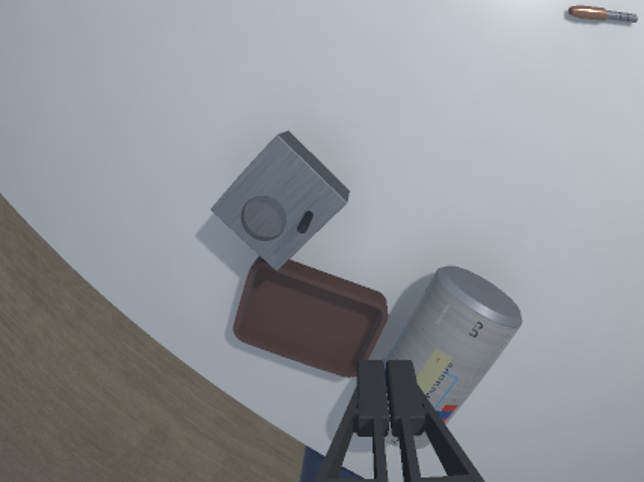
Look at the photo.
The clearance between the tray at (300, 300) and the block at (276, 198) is 0.2 inches.
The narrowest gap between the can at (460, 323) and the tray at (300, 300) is 0.3 inches.
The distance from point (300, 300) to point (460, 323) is 4.7 inches.
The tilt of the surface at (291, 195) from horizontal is 0°.
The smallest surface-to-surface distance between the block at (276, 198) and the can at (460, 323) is 2.8 inches.
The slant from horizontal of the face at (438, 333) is 43°.
